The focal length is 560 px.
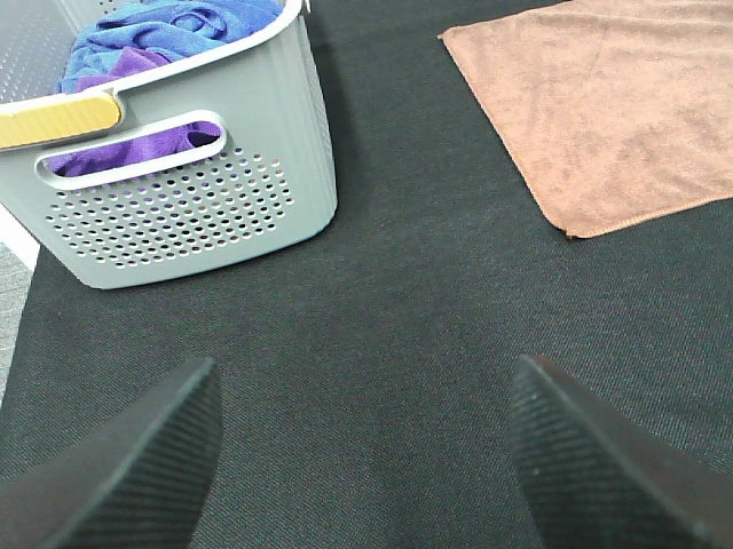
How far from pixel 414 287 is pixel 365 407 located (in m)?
0.101

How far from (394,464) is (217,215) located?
21.1cm

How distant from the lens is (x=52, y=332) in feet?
1.476

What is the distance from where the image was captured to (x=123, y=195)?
0.378 meters

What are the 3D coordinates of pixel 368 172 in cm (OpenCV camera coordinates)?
(0.3, -7.1, 51.7)

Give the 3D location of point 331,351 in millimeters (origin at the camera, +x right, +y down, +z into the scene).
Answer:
(-23, 73, 403)

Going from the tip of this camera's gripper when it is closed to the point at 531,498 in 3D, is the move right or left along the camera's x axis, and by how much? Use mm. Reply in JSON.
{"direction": "right", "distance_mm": 32}

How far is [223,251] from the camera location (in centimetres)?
44.3

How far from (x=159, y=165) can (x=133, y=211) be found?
4.7 centimetres

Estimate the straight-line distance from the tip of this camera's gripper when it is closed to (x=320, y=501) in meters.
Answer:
0.250

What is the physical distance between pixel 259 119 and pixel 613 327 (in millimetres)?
273

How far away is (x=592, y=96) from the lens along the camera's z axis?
540 mm

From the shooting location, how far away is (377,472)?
0.345 m

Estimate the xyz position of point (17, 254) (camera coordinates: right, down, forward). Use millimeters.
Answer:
(-312, 4, 513)

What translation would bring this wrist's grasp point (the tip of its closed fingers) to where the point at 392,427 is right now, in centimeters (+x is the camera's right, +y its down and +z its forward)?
(1.8, 8.2, 24.1)

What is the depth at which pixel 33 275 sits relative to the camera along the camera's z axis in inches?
19.22

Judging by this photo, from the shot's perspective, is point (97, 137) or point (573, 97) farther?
point (573, 97)

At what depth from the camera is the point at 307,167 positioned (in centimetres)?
40.8

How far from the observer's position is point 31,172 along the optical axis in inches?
13.72

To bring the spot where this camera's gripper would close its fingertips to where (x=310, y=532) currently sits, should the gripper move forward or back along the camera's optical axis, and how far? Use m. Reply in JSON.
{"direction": "forward", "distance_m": 0.208}

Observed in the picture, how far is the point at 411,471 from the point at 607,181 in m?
0.287

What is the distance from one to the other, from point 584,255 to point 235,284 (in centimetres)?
27.2

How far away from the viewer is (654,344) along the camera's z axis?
373 millimetres

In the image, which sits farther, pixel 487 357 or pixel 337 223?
pixel 337 223

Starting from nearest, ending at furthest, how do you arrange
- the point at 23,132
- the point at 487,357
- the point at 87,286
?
the point at 23,132 → the point at 487,357 → the point at 87,286

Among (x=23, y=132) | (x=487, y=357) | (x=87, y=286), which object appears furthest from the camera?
(x=87, y=286)

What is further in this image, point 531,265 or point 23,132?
point 531,265
